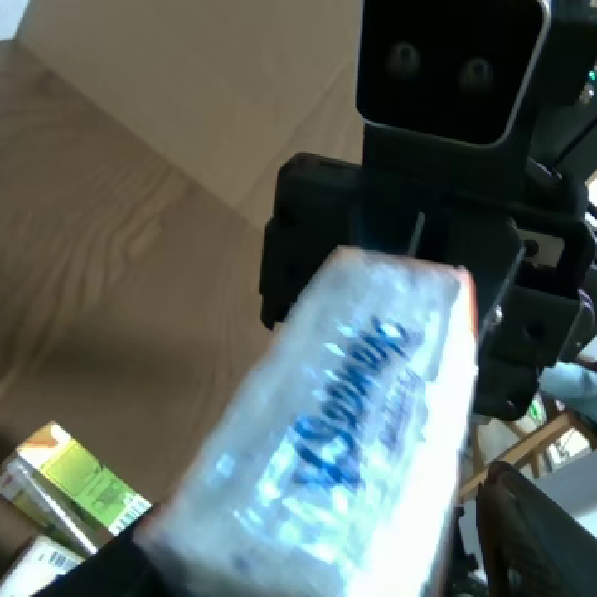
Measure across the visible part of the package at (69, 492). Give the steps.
True span ~ 6.2 cm
Endpoints: (42, 524), (97, 460)
Span in pixels = sqrt((97 - 42)**2 + (524 - 460)**2) = 84 px
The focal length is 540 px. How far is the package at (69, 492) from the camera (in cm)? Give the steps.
Depth = focal length * true span / span in pixels = 540 * 6.2 / 84 = 39.9 cm
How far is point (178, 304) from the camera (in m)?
0.687
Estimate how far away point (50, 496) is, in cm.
39.3
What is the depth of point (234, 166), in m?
0.891
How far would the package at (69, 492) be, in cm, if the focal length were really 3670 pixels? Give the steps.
Depth = focal length * true span / span in pixels = 3670 * 6.2 / 84 = 270.9 cm
